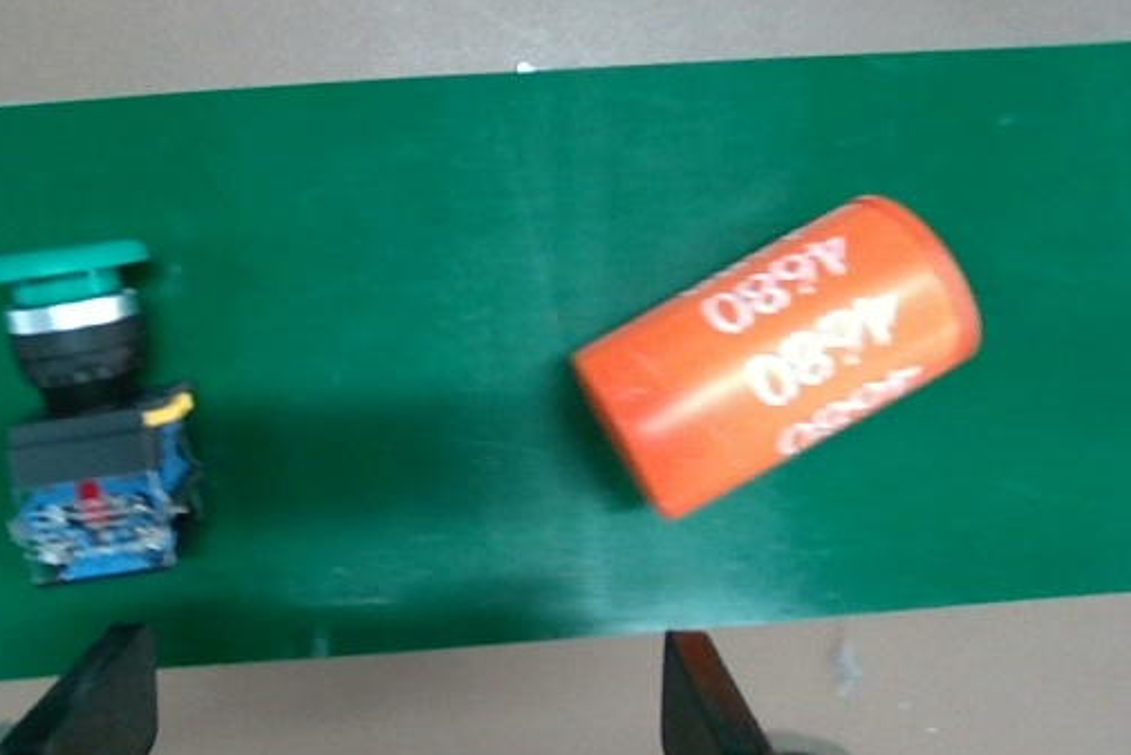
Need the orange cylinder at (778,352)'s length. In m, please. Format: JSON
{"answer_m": 0.091}
